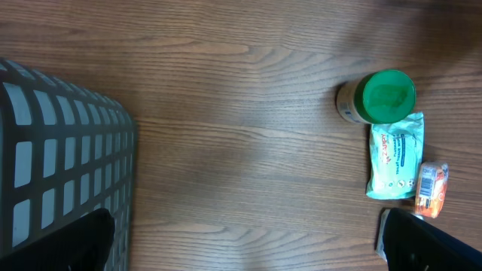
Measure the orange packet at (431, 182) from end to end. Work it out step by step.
True span ~ 8.1 cm
Endpoints: (427, 216), (435, 161)
Apparent span = sqrt((435 - 427)**2 + (216 - 161)**2) = 56 px
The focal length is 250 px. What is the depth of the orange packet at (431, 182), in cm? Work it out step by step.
Distance from the camera = focal length * true span / apparent span = 250 * 8.1 / 56 = 36.2 cm
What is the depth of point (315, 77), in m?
0.375
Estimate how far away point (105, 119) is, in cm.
25.6
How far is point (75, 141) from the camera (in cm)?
19.9
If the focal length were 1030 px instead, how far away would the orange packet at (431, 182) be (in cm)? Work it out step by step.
Distance from the camera = focal length * true span / apparent span = 1030 * 8.1 / 56 = 149.0 cm
